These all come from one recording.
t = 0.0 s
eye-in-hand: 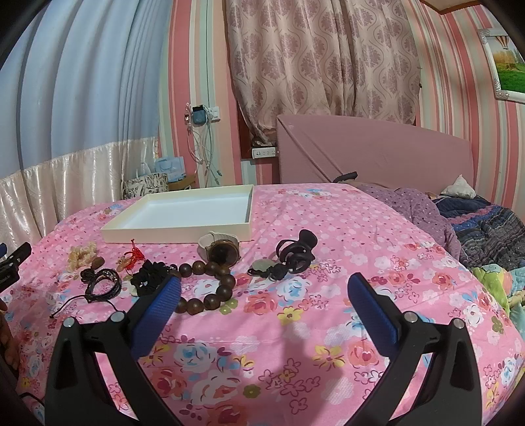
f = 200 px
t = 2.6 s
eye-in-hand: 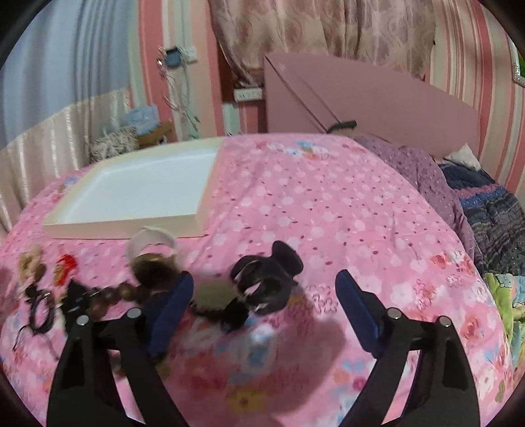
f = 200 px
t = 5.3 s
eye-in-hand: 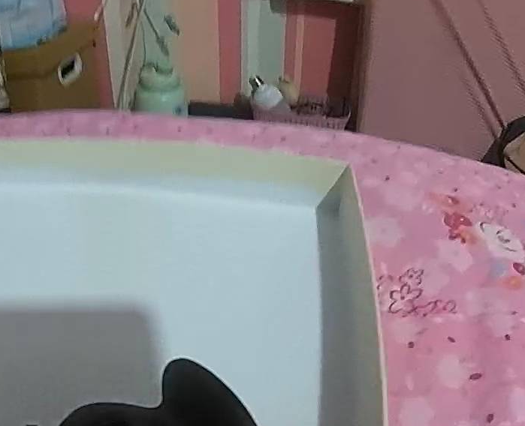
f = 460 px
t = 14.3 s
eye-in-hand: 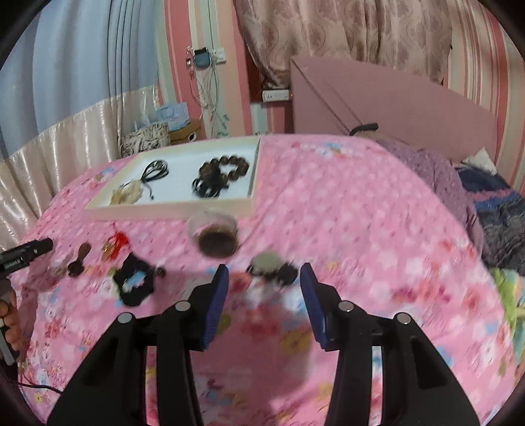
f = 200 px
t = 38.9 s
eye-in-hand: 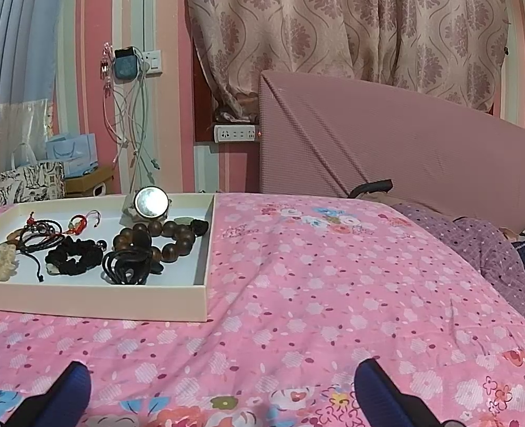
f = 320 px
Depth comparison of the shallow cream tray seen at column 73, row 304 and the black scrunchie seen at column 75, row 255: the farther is the black scrunchie.
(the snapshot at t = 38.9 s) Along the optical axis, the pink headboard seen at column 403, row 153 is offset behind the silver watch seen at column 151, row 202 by 28.5 inches.
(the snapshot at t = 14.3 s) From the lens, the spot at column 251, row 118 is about 42.4 inches away.
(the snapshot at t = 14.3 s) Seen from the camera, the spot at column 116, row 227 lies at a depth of 10.9 inches.
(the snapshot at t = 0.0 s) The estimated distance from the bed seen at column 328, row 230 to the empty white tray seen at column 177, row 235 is 10.5 inches.
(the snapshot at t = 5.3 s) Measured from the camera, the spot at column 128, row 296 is 8.2 inches away.
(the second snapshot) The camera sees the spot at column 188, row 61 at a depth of 30.3 inches.
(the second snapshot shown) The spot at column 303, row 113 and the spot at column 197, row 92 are 22.6 inches apart.
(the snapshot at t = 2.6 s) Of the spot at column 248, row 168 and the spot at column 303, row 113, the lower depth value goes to the spot at column 248, row 168.
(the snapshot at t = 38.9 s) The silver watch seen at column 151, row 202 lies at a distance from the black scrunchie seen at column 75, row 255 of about 4.7 inches.
